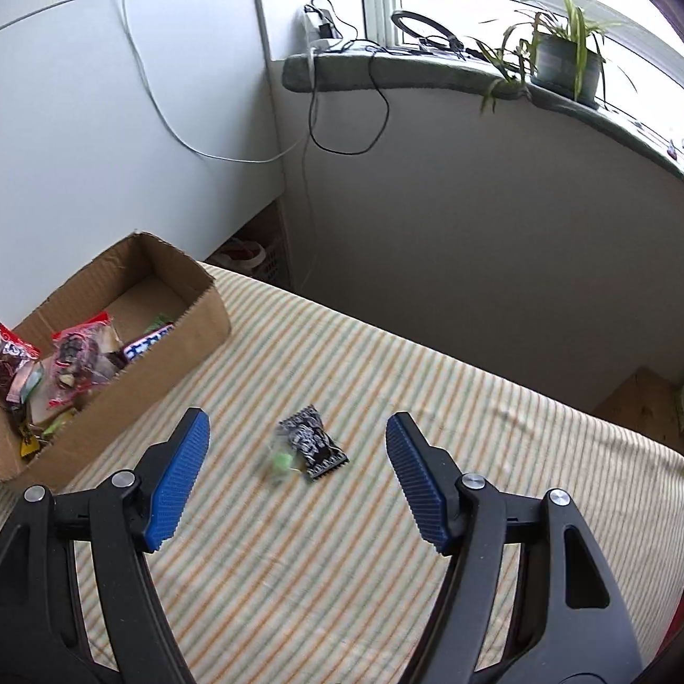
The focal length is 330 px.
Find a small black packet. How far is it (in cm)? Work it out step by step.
Pixel: (306, 433)
Endpoints: (297, 451), (327, 434)
Apparent size = sqrt((327 - 297)**2 + (451 - 434)**2) = 34 px
True size ~ 2.3 cm
Depth = focal length * true size / apparent size = 330 * 2.3 / 34 = 22.3 cm
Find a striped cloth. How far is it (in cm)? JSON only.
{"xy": [297, 580], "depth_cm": 16.2}
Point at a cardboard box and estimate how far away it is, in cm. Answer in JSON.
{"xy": [142, 279], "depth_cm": 35.4}
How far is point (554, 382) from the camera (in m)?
0.58
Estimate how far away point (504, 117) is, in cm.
33.1
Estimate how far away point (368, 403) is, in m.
0.23
